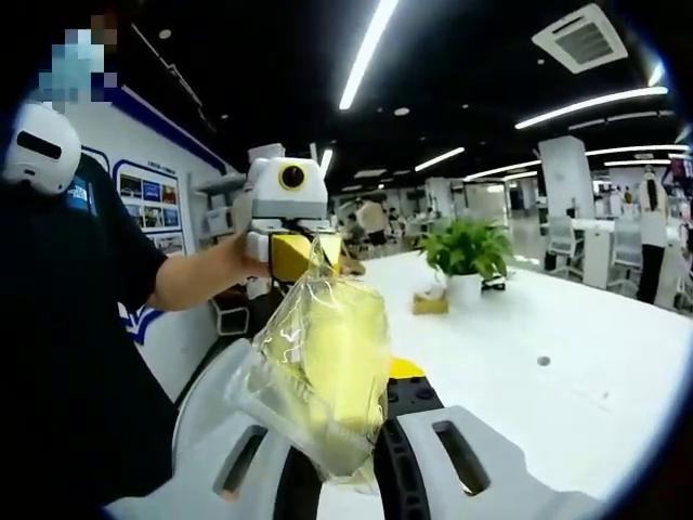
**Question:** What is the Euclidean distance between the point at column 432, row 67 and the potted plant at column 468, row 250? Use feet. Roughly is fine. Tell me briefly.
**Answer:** Somewhere around 9 ft.

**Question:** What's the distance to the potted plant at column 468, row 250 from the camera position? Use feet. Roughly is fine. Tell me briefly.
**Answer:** About 2 ft from the camera.

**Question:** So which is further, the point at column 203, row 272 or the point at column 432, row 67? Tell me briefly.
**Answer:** Looks like the point at column 432, row 67.

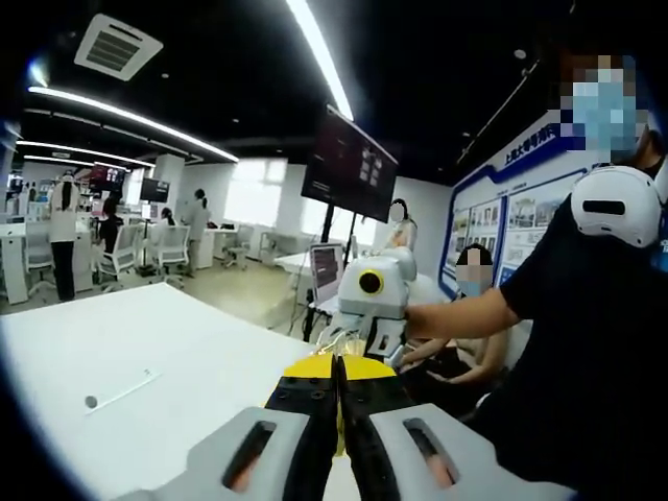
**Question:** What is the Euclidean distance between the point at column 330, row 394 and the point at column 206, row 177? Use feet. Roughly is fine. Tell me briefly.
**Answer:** Somewhere around 22 ft.

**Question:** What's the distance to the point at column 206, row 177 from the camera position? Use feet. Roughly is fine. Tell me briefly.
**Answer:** About 17 ft from the camera.

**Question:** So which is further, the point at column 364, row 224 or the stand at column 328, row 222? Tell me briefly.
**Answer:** Looks like the point at column 364, row 224.

